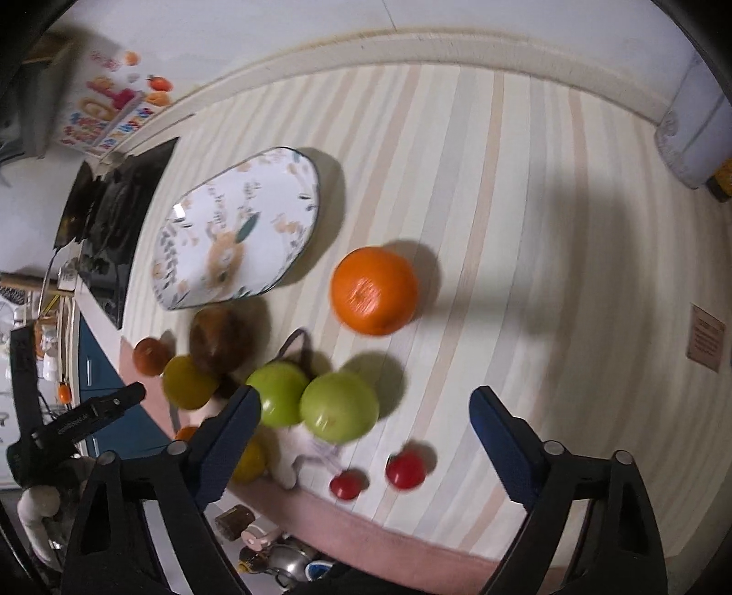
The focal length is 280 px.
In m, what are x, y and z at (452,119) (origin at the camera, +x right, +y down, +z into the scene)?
(0.084, -0.182, 0.214)

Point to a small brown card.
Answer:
[707, 339]

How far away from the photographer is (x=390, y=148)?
0.23 m

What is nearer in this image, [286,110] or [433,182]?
[433,182]

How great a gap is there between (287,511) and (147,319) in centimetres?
35.4

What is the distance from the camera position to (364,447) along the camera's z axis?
21.9 cm

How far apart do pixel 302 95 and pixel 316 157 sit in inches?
4.91

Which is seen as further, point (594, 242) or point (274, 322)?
point (274, 322)

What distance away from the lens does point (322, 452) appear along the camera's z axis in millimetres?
232

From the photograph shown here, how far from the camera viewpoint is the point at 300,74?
0.944 feet

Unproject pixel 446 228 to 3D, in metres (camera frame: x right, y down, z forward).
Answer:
(0.065, -0.066, 0.211)

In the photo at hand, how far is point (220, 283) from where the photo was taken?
0.28 meters

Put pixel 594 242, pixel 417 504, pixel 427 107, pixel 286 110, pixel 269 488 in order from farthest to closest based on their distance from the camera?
pixel 286 110 → pixel 269 488 → pixel 427 107 → pixel 417 504 → pixel 594 242

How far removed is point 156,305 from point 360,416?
0.37m

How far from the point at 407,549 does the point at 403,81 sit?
48.0 centimetres

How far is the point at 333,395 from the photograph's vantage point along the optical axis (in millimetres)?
175

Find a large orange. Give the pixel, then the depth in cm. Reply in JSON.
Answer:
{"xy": [375, 291], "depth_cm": 17.7}

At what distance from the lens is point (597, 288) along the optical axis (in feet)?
0.54

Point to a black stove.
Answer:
(110,220)

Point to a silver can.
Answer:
[696,137]

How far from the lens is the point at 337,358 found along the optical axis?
0.23 m
